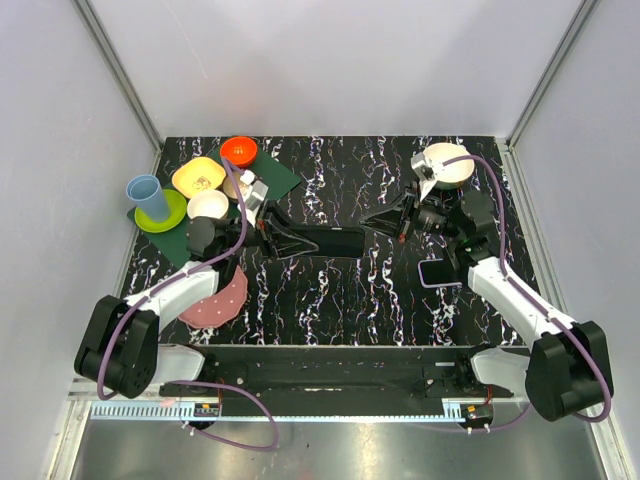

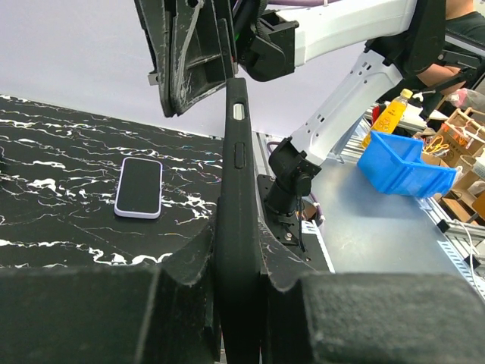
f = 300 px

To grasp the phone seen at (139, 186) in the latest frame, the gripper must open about 0.076 metres.
